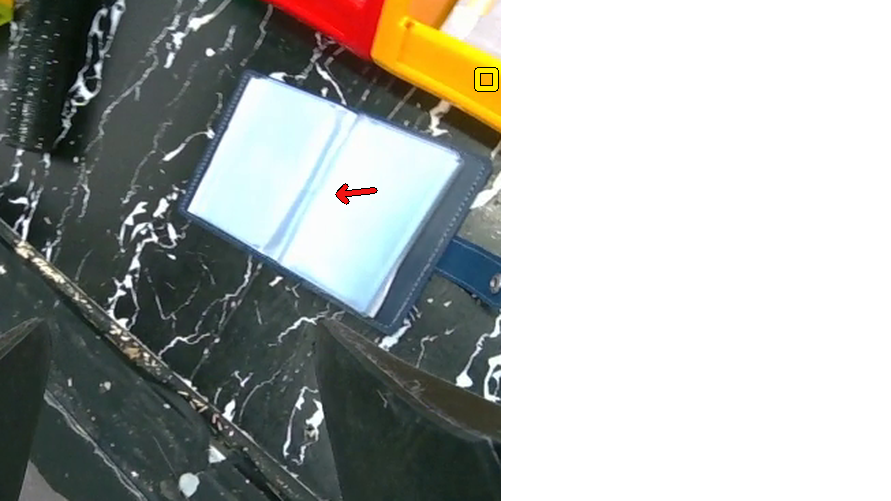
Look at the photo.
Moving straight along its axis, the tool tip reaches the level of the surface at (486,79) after 13.5 centimeters.
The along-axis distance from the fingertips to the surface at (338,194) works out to 14.3 centimeters.
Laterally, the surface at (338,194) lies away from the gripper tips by 8.7 centimeters to the right.
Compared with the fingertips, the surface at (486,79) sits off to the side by 13.6 centimeters to the right.
